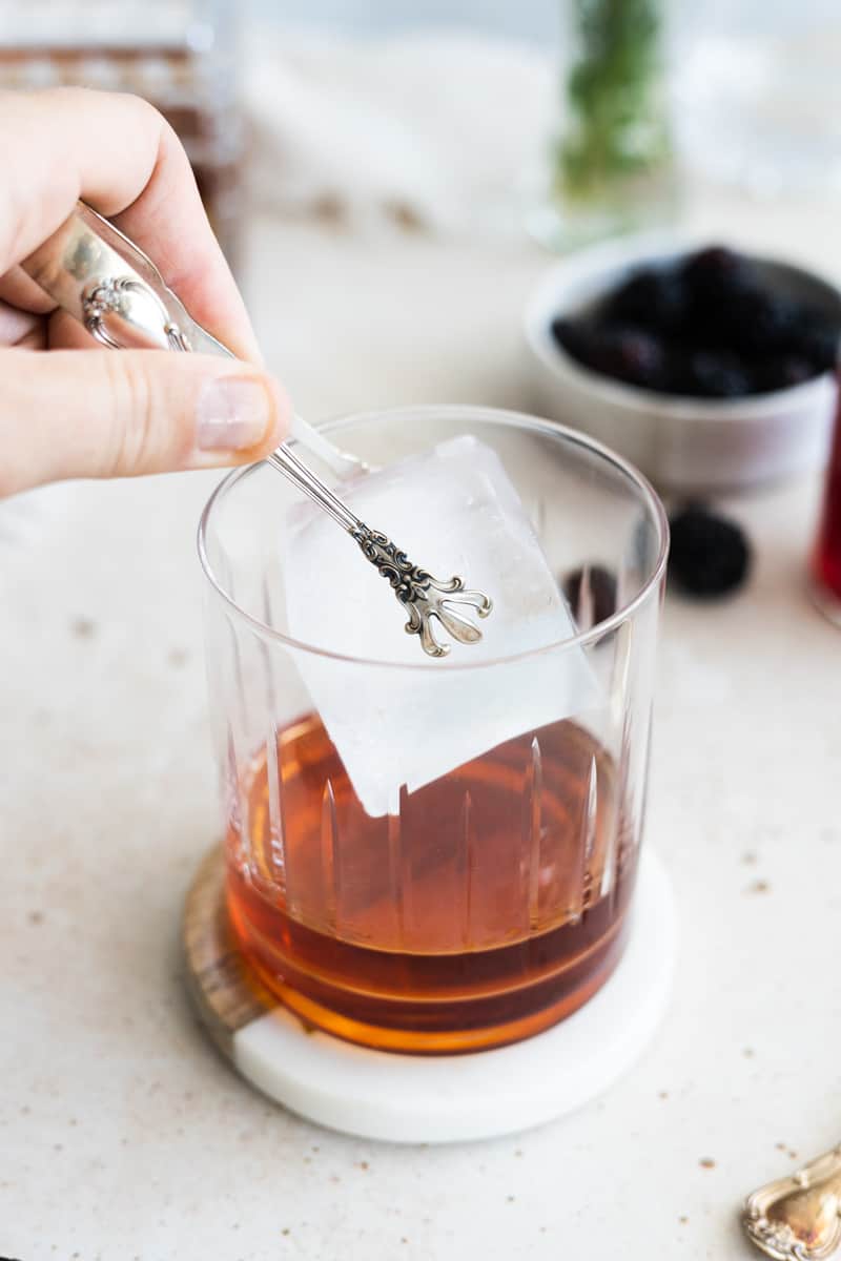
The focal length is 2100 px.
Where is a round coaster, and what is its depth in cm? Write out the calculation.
Location: (426, 1078)
Edge pixels: (210, 1033), (650, 1036)
Size in the image = sqrt((650 - 210)**2 + (1036 - 1033)**2) = 440 px
Real size ~ 8.2 cm
Distance = focal length * real size / size in the image = 2100 * 8.2 / 440 = 39.1 cm
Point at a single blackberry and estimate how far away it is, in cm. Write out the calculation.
Location: (706, 553)
Edge pixels: (684, 507), (725, 593)
Size in the image = sqrt((725 - 684)**2 + (593 - 507)**2) = 95 px
Real size ~ 2.4 cm
Distance = focal length * real size / size in the image = 2100 * 2.4 / 95 = 53.1 cm
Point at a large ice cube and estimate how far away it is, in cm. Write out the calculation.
Location: (370, 625)
Edge pixels: (423, 784), (442, 443)
Size in the image = sqrt((442 - 423)**2 + (784 - 443)**2) = 342 px
Real size ~ 6.2 cm
Distance = focal length * real size / size in the image = 2100 * 6.2 / 342 = 38.1 cm
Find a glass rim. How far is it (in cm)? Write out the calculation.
Location: (485, 418)
Edge pixels: (201, 562), (665, 517)
Size in the image = sqrt((665 - 201)**2 + (562 - 517)**2) = 466 px
Real size ~ 8.6 cm
Distance = focal length * real size / size in the image = 2100 * 8.6 / 466 = 38.8 cm
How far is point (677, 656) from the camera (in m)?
0.52
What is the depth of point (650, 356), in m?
0.58
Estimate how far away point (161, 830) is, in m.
0.46
